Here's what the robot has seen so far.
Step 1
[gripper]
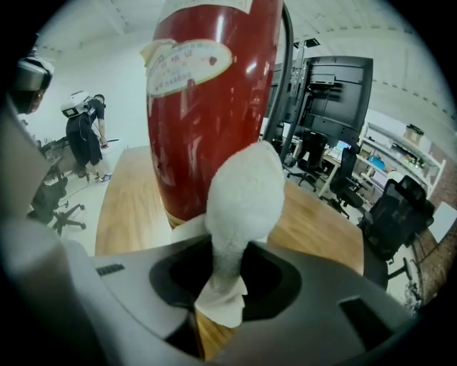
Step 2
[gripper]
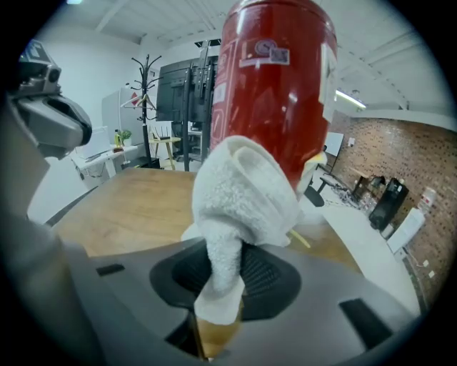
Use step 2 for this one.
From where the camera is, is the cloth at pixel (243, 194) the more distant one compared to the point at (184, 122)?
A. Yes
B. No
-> B.
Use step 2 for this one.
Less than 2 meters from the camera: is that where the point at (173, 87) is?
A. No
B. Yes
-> B.
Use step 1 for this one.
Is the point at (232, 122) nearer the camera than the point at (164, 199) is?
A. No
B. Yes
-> B.
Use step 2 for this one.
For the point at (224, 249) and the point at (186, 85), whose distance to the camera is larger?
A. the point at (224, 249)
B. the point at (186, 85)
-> B.
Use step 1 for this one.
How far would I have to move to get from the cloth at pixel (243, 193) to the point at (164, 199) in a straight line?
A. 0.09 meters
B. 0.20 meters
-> A.
